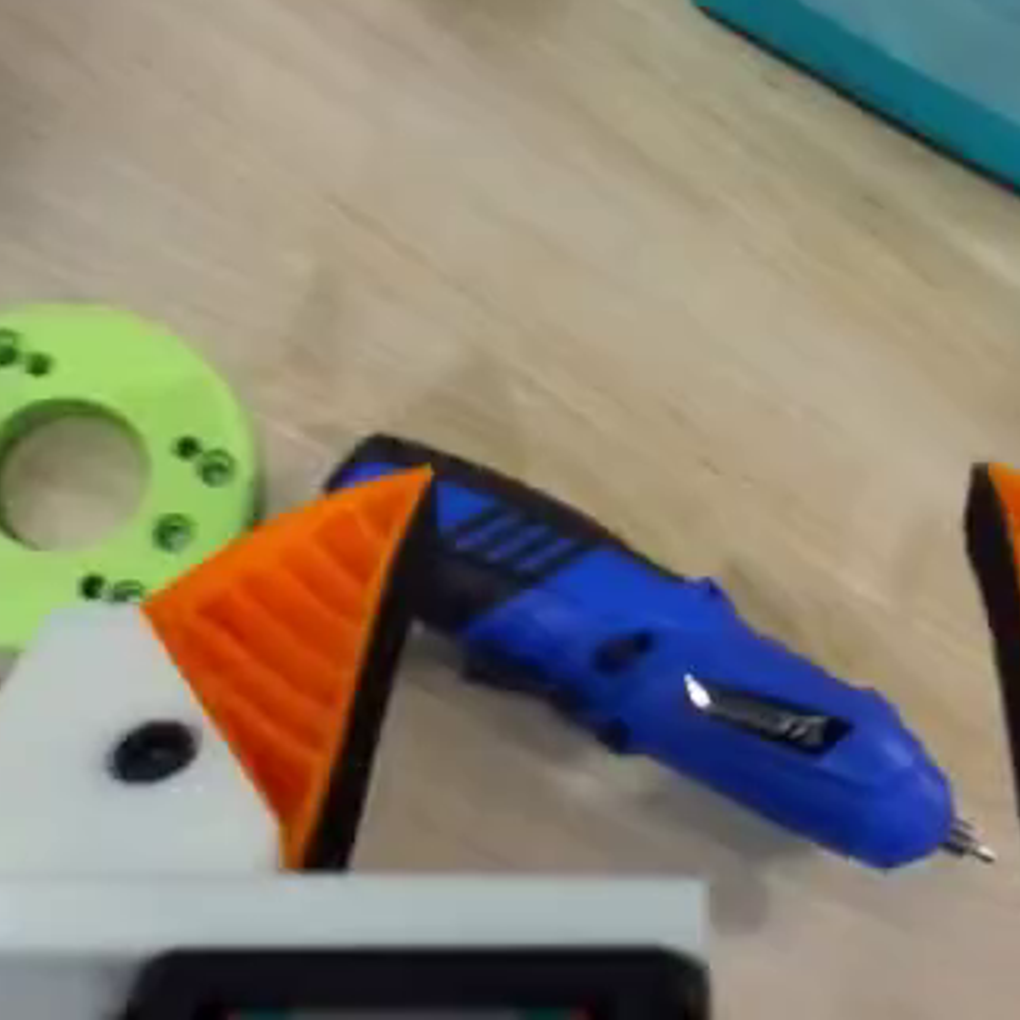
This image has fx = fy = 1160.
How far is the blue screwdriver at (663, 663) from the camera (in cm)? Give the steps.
True span ≈ 5.3 cm
Edge pixels: (618, 751), (707, 580)
Span in pixels = √((707 - 618)² + (751 - 580)²) = 193 px
Distance from the camera = focal length × true span / span in pixels = 1160 × 5.3 / 193 = 31.9 cm
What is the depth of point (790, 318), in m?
0.393
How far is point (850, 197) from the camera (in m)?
0.413
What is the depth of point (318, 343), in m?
0.331
